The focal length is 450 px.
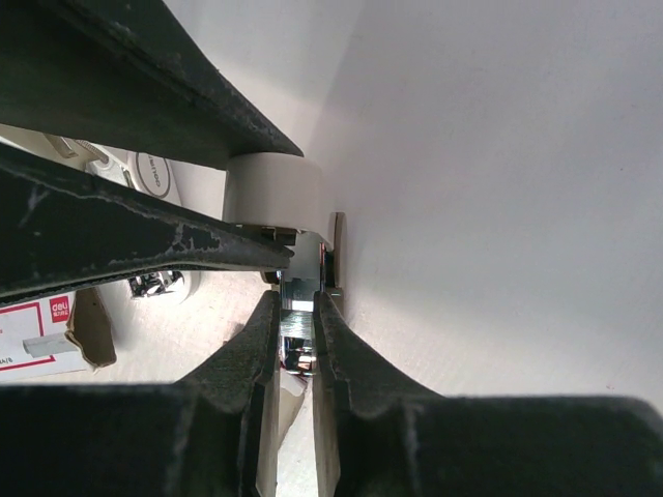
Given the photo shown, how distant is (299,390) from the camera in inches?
7.15

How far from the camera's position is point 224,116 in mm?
79

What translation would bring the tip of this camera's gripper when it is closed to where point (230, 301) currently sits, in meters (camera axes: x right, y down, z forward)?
(-0.030, 0.004, 0.029)

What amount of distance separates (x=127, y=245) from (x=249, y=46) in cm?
12.0

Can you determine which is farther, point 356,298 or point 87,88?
point 356,298

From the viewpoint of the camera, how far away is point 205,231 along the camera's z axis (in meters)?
0.073

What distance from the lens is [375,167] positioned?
0.159 m

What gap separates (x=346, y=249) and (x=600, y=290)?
0.089m

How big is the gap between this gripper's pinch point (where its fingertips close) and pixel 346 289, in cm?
2.8

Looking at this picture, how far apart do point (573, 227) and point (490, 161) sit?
0.118 feet

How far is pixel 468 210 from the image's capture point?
15.8cm

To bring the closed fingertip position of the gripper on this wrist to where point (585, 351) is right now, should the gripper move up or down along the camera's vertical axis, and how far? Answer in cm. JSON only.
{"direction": "down", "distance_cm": 2.0}

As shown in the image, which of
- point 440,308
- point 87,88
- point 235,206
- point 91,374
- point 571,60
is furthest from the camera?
point 91,374

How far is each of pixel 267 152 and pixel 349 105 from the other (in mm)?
70

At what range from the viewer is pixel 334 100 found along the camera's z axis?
0.155 metres

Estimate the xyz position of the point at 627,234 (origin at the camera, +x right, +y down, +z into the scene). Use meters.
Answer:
(0.098, -0.005, 0.154)

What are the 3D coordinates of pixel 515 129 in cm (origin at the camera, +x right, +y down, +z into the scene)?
(6.0, -3.9, 15.0)

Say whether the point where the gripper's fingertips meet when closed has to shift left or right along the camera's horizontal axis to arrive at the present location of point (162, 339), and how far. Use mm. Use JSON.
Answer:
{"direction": "left", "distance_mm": 61}

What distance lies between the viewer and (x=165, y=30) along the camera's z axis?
0.064m

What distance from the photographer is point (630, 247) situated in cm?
15.5

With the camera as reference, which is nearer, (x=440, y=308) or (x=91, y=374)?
(x=440, y=308)

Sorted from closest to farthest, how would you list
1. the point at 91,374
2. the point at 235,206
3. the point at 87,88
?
1. the point at 87,88
2. the point at 235,206
3. the point at 91,374

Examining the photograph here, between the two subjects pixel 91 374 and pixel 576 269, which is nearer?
pixel 576 269

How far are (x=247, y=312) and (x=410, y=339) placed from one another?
0.214ft

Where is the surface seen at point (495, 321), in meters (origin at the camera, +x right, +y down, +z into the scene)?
(0.060, 0.027, 0.166)

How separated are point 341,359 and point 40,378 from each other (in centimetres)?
17.6

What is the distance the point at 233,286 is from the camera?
0.578 ft
